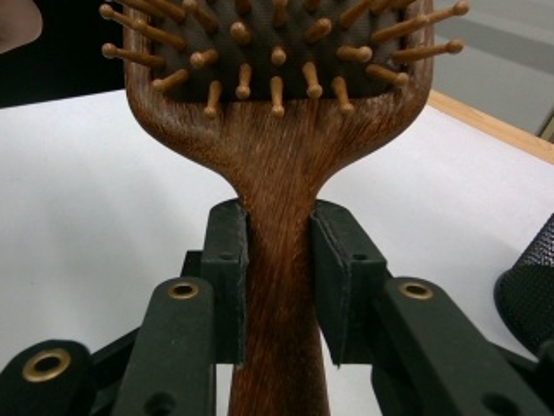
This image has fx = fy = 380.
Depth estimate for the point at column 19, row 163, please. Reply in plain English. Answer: The point at column 19, row 163 appears at a camera distance of 30 cm.
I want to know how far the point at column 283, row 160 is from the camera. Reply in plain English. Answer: Seen from the camera, the point at column 283, row 160 lies at a depth of 8 cm.
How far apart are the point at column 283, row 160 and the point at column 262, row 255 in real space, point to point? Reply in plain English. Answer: The distance separating the point at column 283, row 160 and the point at column 262, row 255 is roughly 2 cm.
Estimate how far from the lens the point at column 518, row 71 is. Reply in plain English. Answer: The camera is separated from the point at column 518, row 71 by 130 cm.
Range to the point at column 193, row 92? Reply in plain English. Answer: The point at column 193, row 92 sits 8 cm from the camera.
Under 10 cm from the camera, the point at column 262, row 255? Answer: Yep
